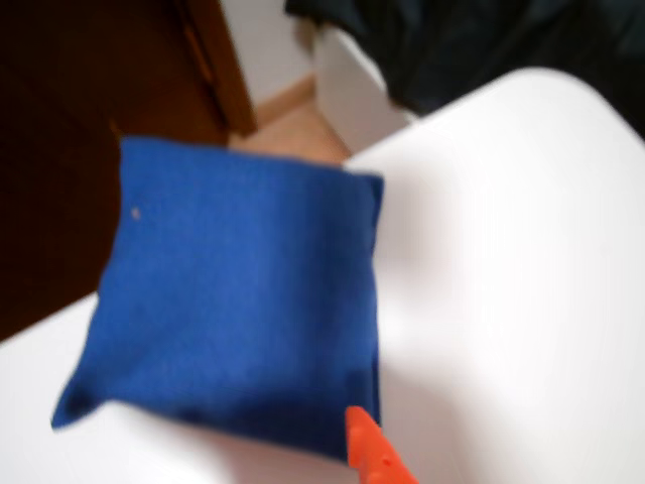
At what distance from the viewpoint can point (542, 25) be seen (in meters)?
0.286

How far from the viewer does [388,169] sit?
13.5cm

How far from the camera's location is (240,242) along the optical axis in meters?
0.112

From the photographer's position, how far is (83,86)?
0.420m

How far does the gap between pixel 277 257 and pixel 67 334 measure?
0.082m

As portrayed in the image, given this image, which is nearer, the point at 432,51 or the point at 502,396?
the point at 502,396

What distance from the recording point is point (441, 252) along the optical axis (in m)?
0.126

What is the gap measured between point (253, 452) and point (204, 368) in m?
0.033

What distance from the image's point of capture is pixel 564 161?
134 millimetres

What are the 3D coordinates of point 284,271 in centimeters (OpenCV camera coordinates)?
(-1.1, 0.8, 11.0)

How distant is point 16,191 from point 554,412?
501mm

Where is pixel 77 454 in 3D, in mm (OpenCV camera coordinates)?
(-79, 67, 112)

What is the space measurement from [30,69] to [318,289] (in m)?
0.434

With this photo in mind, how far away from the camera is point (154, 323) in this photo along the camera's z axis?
109 millimetres

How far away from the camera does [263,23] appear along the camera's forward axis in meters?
0.567

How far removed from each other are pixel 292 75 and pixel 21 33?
0.443 meters

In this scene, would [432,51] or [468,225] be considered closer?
[468,225]

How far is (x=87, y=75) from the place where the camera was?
1.379 feet

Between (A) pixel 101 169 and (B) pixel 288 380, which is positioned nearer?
(B) pixel 288 380

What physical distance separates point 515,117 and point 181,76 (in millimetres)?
577

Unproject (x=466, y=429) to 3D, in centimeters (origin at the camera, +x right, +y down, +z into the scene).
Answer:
(4.6, 5.7, 11.1)
